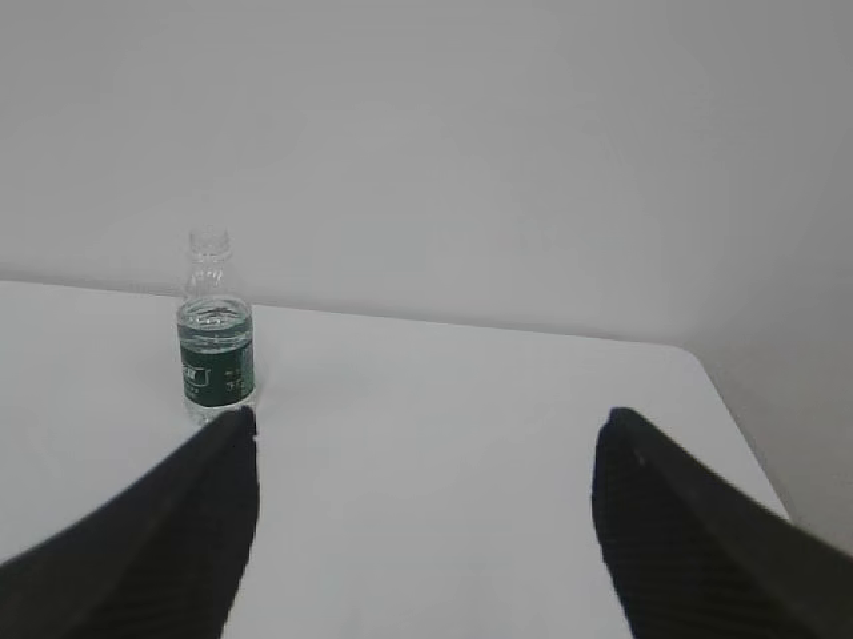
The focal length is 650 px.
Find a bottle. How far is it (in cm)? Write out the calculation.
Location: (215, 313)
Endpoints: (177, 328), (250, 323)
Size in pixels = √((250 − 177)² + (328 − 323)²) = 73 px
True size ≈ 5.7 cm
Distance = focal length × true size ÷ size in pixels = 650 × 5.7 ÷ 73 = 50.8 cm
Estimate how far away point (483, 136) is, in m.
0.68
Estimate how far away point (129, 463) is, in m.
0.53
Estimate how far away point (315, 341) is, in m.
0.71
